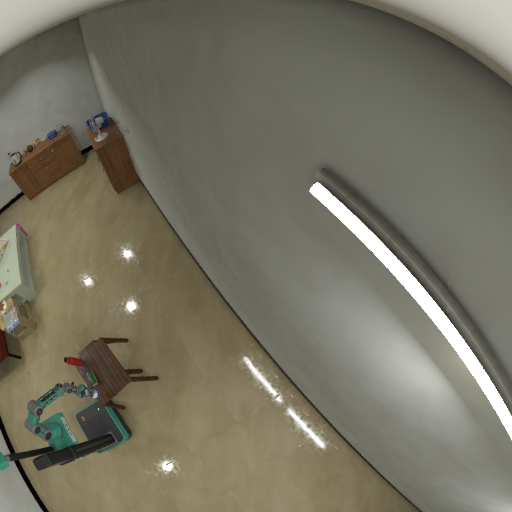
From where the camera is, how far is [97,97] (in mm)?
3219

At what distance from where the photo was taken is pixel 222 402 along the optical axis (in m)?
2.237

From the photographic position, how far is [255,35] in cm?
40.6

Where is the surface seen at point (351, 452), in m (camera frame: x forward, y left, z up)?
(1.994, -1.073, -2.208)

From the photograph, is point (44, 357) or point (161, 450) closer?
point (161, 450)

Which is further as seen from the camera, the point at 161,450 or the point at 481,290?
the point at 161,450

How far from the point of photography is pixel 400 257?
0.438 meters

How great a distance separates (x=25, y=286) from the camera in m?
2.247

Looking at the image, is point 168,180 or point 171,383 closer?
point 168,180

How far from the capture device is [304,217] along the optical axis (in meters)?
0.694

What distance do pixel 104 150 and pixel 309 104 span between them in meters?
3.321

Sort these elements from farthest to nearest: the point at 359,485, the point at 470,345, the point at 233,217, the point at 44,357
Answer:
the point at 44,357
the point at 359,485
the point at 233,217
the point at 470,345

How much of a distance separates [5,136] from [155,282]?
4012mm

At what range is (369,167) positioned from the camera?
1.380 ft

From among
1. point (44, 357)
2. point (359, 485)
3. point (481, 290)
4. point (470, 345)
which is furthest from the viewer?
point (44, 357)

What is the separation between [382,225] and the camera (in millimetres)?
451

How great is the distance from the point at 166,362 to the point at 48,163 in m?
4.040

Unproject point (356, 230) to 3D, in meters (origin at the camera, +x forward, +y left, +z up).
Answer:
(0.470, -0.204, 0.052)

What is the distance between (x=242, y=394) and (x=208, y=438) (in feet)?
2.048

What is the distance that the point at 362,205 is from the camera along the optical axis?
1.545 feet

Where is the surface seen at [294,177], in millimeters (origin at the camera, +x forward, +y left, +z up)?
(628, -103, 209)

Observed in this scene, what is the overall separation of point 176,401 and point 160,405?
191 millimetres

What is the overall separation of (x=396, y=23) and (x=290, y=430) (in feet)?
9.572
